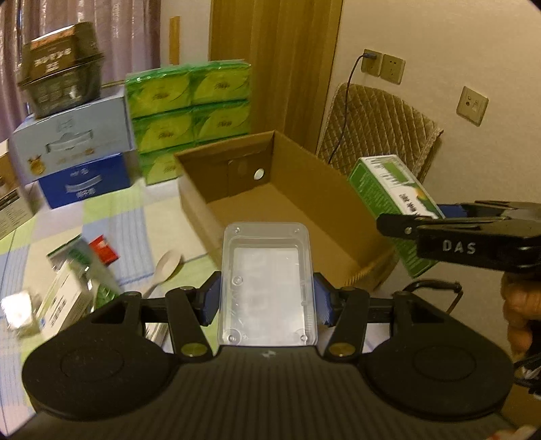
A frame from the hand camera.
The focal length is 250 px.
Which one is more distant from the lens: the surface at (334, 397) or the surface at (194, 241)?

The surface at (194, 241)

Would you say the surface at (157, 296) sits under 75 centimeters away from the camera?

Yep

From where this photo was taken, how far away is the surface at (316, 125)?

101.5 centimeters

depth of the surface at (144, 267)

37.7 centimeters

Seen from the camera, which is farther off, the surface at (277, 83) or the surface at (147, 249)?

The surface at (277, 83)

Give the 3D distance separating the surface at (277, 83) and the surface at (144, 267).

72.1 centimeters

